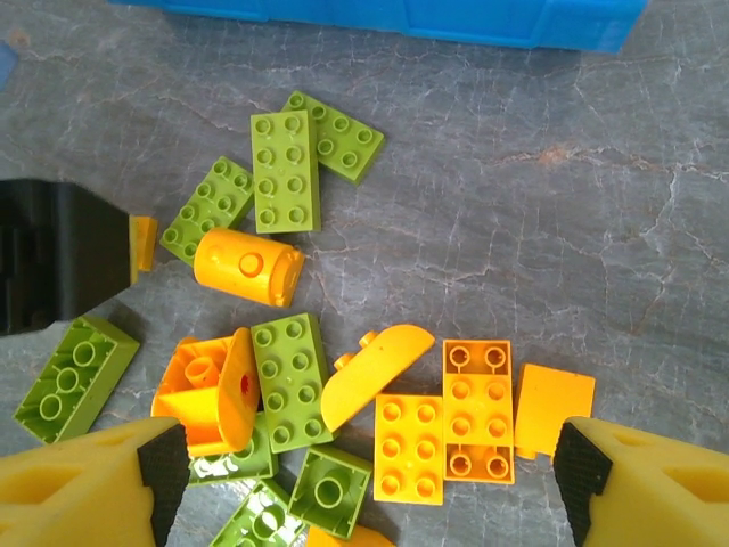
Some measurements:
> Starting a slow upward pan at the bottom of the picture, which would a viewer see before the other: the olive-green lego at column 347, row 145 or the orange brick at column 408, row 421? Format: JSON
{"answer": "the orange brick"}
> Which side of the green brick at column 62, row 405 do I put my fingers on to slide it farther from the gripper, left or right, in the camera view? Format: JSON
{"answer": "right"}
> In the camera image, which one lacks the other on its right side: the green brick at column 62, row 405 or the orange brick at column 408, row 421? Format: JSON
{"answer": "the orange brick"}
